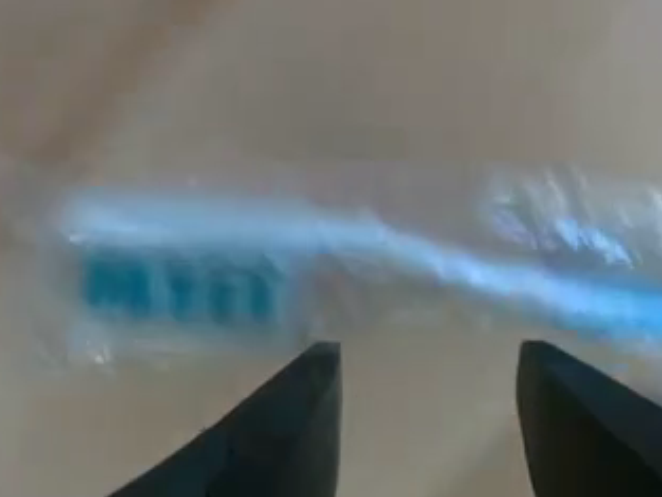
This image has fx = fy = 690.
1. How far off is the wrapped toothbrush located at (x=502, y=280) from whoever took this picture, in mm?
Somewhere near 118 mm.
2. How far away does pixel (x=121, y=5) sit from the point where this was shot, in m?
Close to 0.094 m.
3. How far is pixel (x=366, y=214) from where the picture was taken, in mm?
I'd estimate 110 mm.
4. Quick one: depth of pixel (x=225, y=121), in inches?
It's 4.0 in away.
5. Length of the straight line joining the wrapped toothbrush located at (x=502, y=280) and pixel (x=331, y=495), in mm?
I get 49 mm.
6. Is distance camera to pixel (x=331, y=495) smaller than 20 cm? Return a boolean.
True
